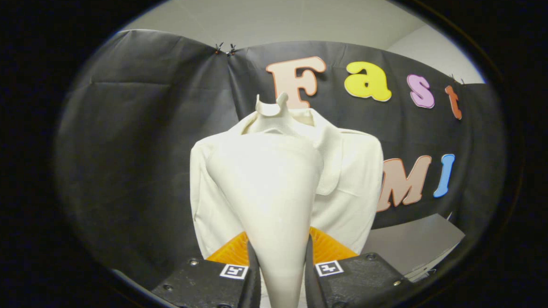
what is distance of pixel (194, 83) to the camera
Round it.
50 centimetres
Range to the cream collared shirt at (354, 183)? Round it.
23 centimetres
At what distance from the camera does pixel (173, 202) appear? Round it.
43 centimetres
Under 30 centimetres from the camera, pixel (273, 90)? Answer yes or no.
no
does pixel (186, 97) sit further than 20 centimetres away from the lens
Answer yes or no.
yes
